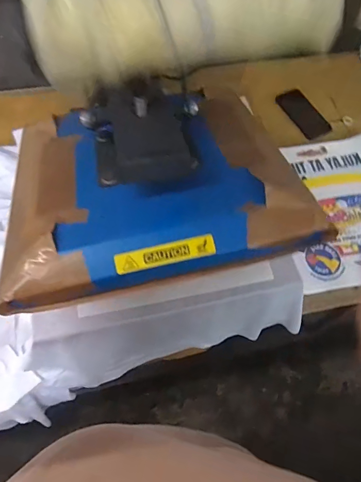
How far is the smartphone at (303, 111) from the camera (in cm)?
97.7
